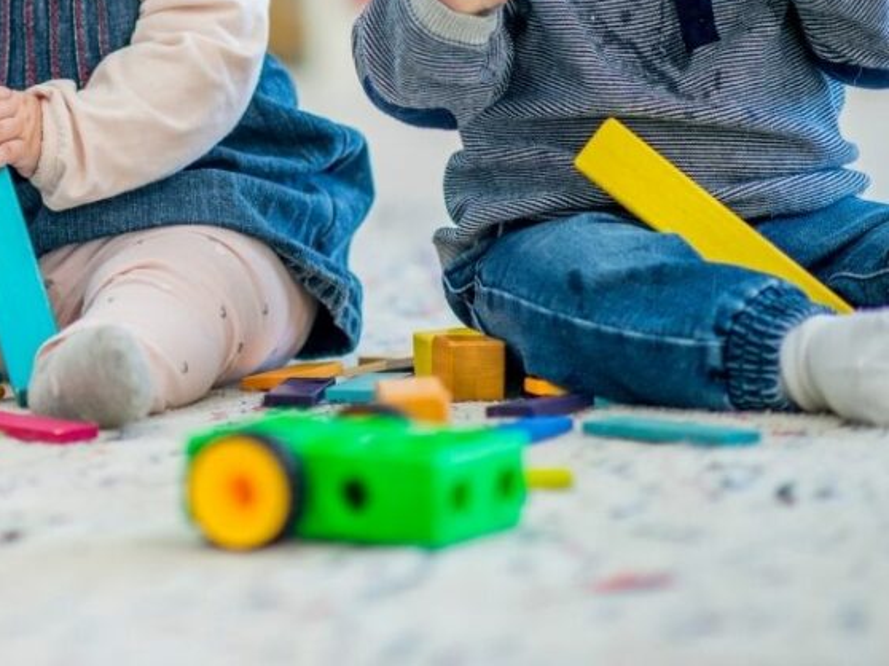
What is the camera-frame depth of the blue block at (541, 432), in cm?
171.3
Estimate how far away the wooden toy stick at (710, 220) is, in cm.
182.4
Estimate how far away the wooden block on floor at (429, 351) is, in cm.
185.4
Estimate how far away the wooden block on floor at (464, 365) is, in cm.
182.7
